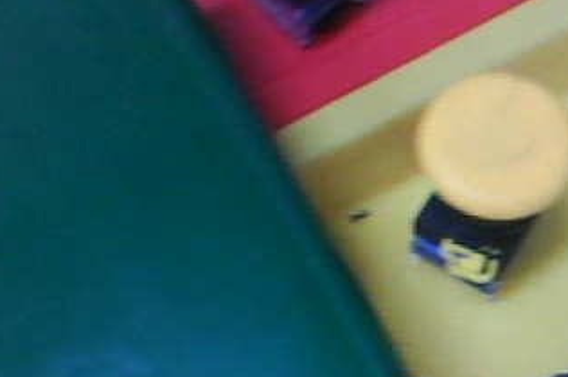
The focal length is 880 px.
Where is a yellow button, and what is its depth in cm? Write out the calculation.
Pixel: (495, 144)
Opposite edges: (495, 72), (495, 219)
Size in pixels = 219 - 72 = 147 px
Actual size: about 3.7 cm
Distance = focal length * actual size / size in pixels = 880 * 3.7 / 147 = 22.1 cm
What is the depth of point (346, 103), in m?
0.266
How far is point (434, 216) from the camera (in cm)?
24.7
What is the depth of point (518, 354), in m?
0.272
